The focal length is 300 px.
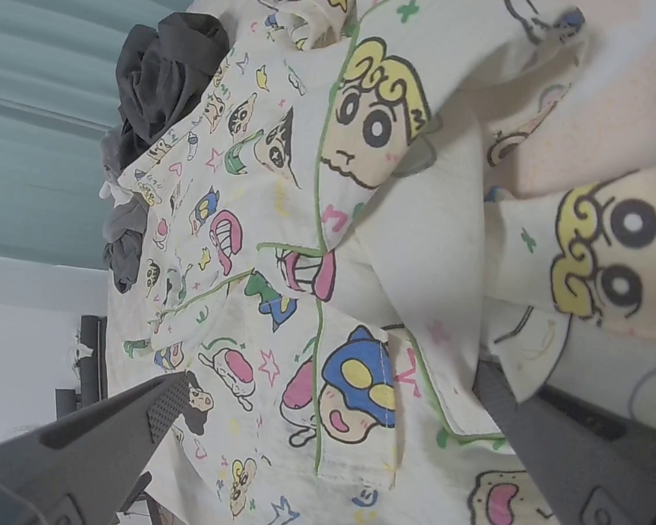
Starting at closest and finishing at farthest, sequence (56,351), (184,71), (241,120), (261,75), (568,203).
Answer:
(568,203) → (261,75) → (241,120) → (184,71) → (56,351)

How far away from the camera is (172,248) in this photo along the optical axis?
1.178 feet

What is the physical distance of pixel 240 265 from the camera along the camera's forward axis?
208 millimetres

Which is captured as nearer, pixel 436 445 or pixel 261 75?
pixel 436 445

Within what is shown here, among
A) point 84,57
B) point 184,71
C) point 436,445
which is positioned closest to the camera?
point 436,445

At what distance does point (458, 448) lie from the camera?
0.281ft

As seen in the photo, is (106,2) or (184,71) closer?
(184,71)

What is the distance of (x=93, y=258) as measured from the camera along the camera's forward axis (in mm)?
2273

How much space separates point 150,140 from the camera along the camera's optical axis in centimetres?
37.0

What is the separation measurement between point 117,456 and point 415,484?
0.091 meters

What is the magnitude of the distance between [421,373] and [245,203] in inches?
6.18

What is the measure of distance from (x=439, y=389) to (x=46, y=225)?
2.735 meters

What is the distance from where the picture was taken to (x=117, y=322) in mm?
839

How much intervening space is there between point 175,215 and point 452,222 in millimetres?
336

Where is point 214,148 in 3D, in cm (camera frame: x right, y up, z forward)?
(-11.4, 11.2, 27.8)

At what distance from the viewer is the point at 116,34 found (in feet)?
3.131

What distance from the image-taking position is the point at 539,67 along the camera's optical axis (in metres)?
0.071

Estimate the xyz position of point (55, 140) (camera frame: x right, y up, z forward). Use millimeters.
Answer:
(-1567, 651, 1257)

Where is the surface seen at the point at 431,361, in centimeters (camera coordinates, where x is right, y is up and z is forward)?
(3.4, -3.3, 9.7)

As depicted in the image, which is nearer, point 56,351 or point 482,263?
point 482,263

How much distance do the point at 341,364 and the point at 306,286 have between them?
37 mm

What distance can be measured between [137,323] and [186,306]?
372 mm

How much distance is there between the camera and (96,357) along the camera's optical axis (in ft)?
6.903
